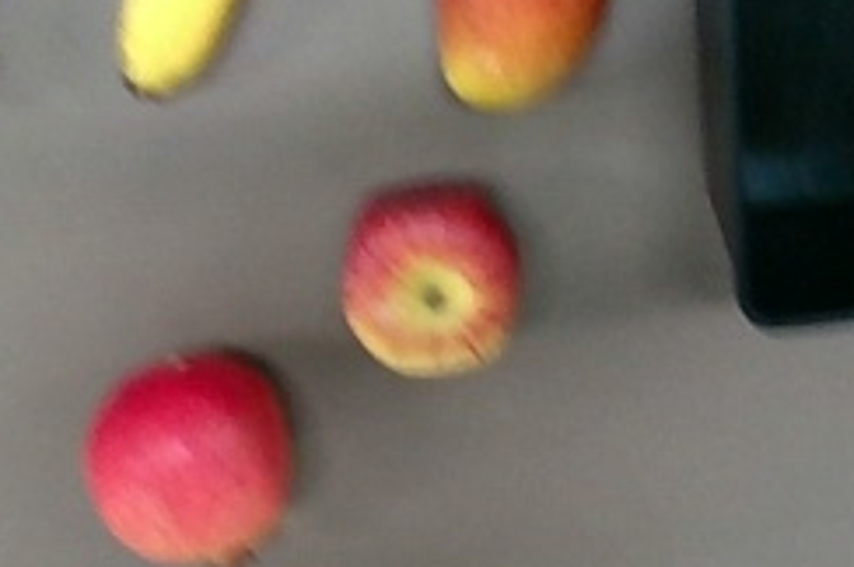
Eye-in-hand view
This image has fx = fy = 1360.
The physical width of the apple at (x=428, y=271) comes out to 2.4 inches.
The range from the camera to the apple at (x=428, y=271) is 18.6 inches.
